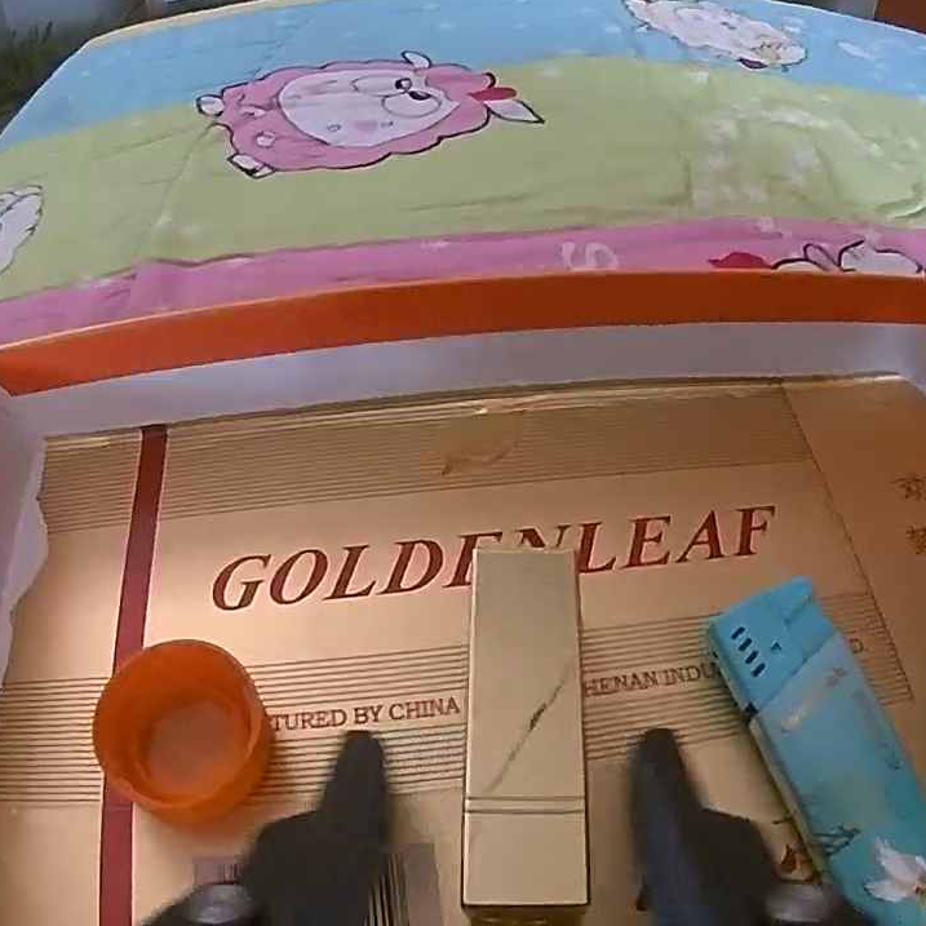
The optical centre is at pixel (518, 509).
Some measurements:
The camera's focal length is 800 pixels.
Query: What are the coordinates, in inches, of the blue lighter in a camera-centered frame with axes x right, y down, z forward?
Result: 2.1, 1.3, 4.6
